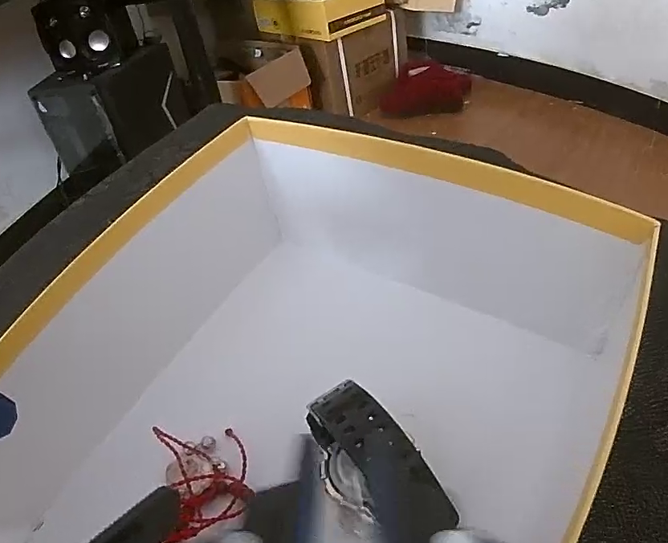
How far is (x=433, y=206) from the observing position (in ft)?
0.84

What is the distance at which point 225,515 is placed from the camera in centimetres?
22.4

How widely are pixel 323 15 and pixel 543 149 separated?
656 mm

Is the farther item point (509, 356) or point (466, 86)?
point (466, 86)

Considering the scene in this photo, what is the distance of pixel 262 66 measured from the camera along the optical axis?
106.9 centimetres

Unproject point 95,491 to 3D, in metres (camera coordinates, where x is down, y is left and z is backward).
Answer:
(0.124, 0.141, -0.242)

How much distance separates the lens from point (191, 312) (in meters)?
0.30

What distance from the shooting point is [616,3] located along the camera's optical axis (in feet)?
3.48

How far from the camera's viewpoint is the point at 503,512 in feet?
0.68

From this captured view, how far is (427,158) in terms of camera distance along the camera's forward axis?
0.778 ft

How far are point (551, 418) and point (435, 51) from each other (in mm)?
1577

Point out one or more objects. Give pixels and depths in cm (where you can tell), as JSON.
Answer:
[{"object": "red cord", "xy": [202, 502]}, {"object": "black watch", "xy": [371, 430], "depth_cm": 18.2}]

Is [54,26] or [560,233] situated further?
[54,26]

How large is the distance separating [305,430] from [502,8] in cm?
148.5

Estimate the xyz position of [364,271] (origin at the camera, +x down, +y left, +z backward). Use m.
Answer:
(0.000, -0.020, -0.328)

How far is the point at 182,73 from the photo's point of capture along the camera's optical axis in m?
1.03

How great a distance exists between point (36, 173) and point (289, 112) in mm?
986

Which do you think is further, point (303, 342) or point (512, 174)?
point (303, 342)
